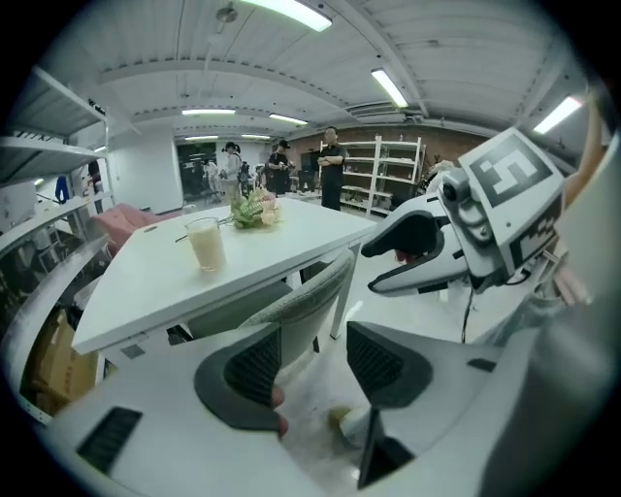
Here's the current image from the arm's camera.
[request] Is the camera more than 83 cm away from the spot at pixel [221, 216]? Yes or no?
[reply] no
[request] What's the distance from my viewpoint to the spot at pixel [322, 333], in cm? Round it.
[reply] 91 cm
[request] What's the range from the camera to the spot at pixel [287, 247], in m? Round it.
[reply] 0.31 m
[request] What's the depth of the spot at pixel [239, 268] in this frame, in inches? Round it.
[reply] 9 in
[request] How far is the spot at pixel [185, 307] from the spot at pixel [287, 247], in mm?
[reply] 214 mm
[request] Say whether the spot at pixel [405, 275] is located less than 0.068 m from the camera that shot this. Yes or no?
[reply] no
